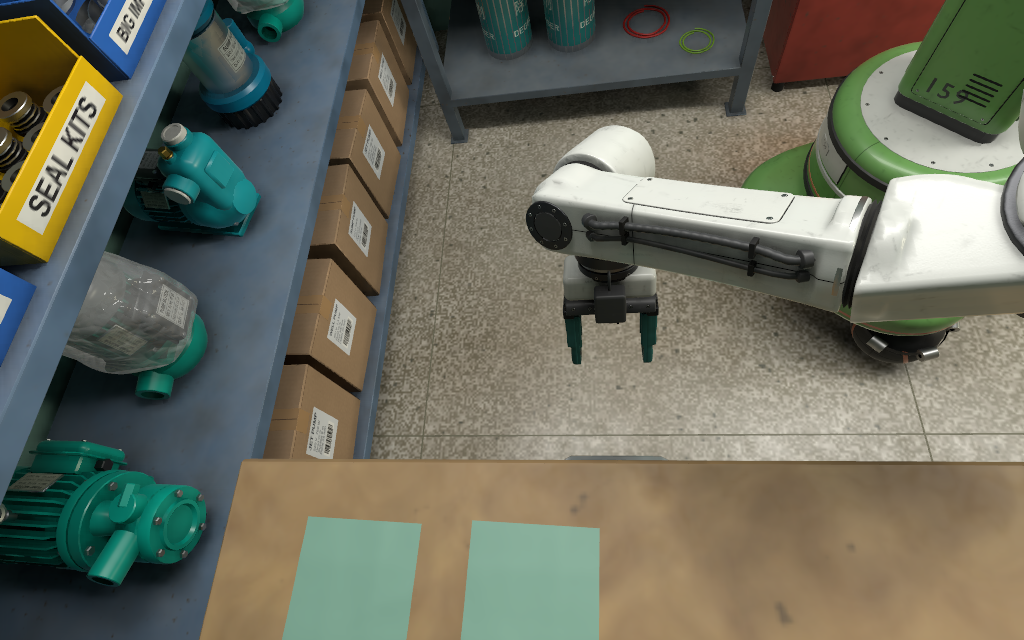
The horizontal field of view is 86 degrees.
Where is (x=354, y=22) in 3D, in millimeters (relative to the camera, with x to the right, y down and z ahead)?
(-397, -751, 1382)

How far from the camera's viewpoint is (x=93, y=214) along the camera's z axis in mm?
654

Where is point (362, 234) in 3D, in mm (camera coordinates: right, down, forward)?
(-393, -225, 1439)

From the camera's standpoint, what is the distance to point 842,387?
4.350 feet

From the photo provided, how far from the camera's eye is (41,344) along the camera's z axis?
1.930 feet

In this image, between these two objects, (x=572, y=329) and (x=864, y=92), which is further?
(x=864, y=92)

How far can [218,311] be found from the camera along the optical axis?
3.477 feet

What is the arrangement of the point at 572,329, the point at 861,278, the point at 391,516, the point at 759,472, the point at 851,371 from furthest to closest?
the point at 851,371, the point at 572,329, the point at 391,516, the point at 759,472, the point at 861,278

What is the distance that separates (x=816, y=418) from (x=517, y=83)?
4.141 ft

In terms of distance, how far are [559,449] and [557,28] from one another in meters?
1.234

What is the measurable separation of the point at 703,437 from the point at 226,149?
4.297 ft

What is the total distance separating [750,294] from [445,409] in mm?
875

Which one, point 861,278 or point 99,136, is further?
point 99,136

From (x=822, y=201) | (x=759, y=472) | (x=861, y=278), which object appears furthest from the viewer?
(x=759, y=472)

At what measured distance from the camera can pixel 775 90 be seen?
172.8 centimetres

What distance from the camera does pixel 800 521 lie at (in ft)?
1.556

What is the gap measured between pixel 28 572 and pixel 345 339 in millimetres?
686

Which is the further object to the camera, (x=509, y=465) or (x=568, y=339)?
(x=568, y=339)

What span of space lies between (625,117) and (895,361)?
106.3cm

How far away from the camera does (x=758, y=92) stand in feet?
5.727

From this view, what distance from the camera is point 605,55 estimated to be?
1.682 m

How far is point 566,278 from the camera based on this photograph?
0.572 m

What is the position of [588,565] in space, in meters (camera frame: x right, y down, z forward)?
(0.068, 0.219, 0.488)
